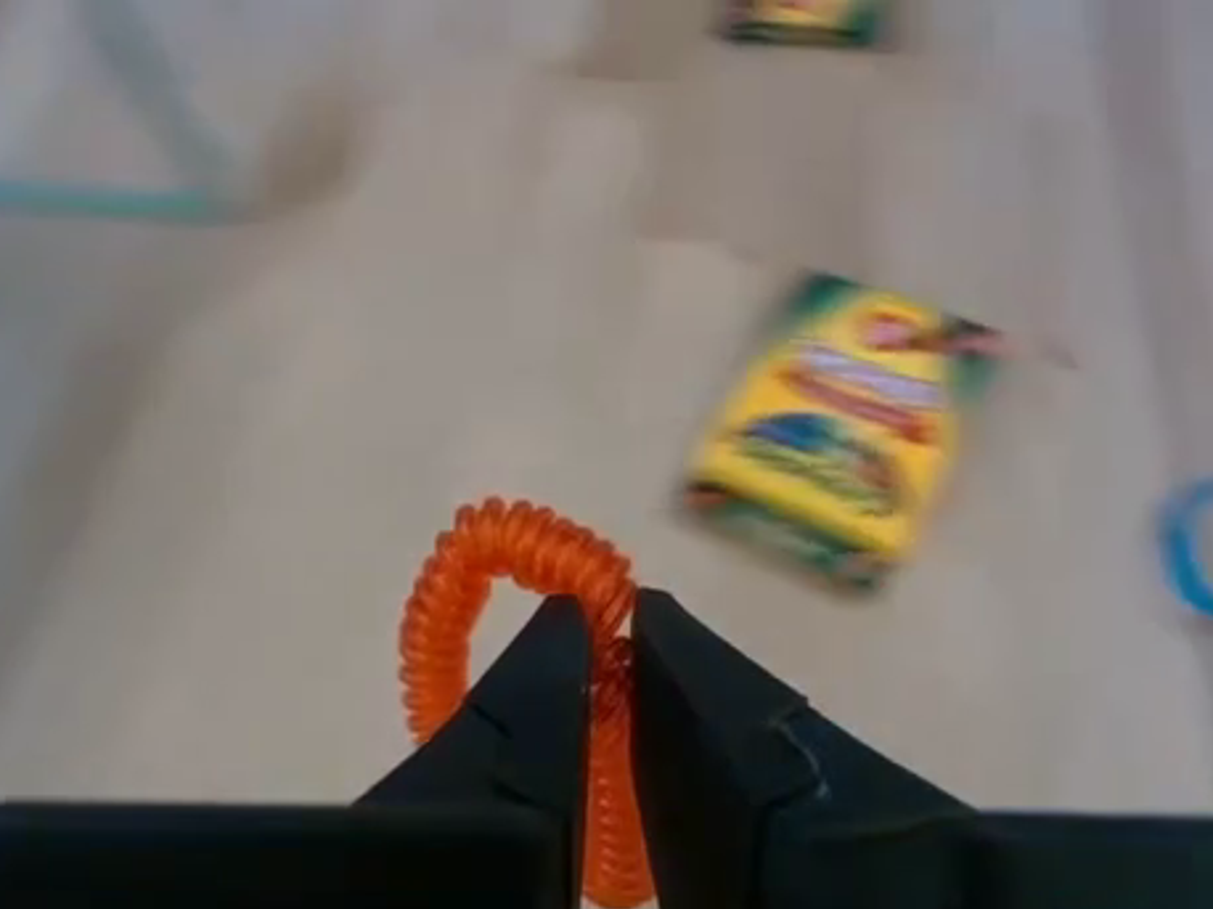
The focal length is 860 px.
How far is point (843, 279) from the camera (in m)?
0.336
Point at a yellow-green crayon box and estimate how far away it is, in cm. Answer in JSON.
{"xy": [822, 459], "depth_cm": 28.8}
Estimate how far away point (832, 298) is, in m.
0.320
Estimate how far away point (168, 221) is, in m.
0.402
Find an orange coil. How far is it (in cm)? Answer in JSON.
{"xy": [517, 541], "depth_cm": 11.5}
